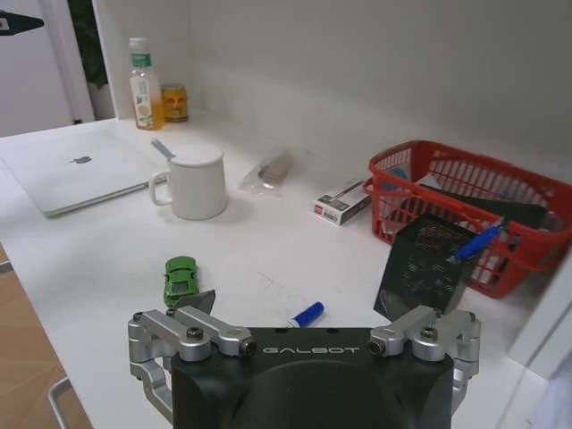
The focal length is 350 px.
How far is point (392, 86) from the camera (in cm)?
60.4
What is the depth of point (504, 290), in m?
0.422
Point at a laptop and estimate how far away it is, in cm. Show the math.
Position in the image: (66, 174)
Opposite edges: (21, 185), (136, 149)
Size in pixels = √((136 - 21)² + (185 - 149)²) = 121 px
Real size ≈ 21.6 cm
Depth = focal length × real size / size in pixels = 350 × 21.6 / 121 = 62.5 cm
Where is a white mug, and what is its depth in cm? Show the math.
Position in the image: (195, 173)
Opposite edges: (183, 148), (190, 219)
Size in pixels = √((190 - 183)² + (219 - 148)²) = 71 px
Real size ≈ 10.9 cm
Depth = focal length × real size / size in pixels = 350 × 10.9 / 71 = 53.7 cm
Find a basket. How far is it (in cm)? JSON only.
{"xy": [483, 188], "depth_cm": 53.7}
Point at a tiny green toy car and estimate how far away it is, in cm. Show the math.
Position in the image: (181, 267)
Opposite edges: (164, 282), (197, 282)
Size in pixels = 197 - 164 = 33 px
Real size ≈ 3.7 cm
Depth = focal length × real size / size in pixels = 350 × 3.7 / 33 = 39.2 cm
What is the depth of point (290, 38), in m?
0.724
